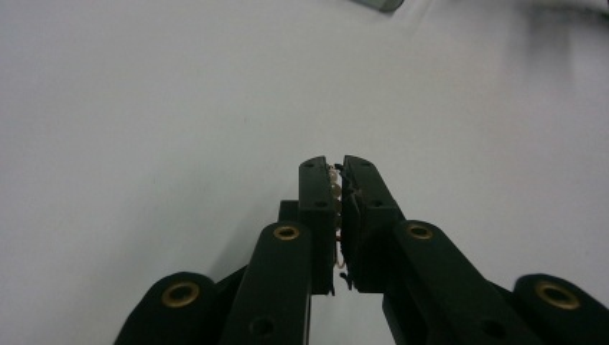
Guess how far pixel (226, 140) is from the lens.
1: 0.59 m
2: 0.33 m
3: 0.10 m
4: 0.18 m
4
Measure pixel (22, 59) to pixel (537, 78), straight line.
1: 0.38 m
2: 0.22 m
3: 0.66 m
1
distance from pixel (542, 184) to pixel (226, 140)?
1: 0.13 m
2: 0.20 m
2
which one closer to camera, pixel (537, 78) or pixel (61, 217)?
1: pixel (537, 78)
2: pixel (61, 217)
2
Give me the depth of pixel (542, 184).
1: 0.13 m
2: 0.19 m
3: 0.28 m
2
Between pixel (434, 63) and pixel (125, 272), which is at greater depth?
1: pixel (125, 272)
2: pixel (434, 63)
2
what's the real distance pixel (125, 272) to pixel (61, 217)
1: 0.06 m
2: 0.04 m
2
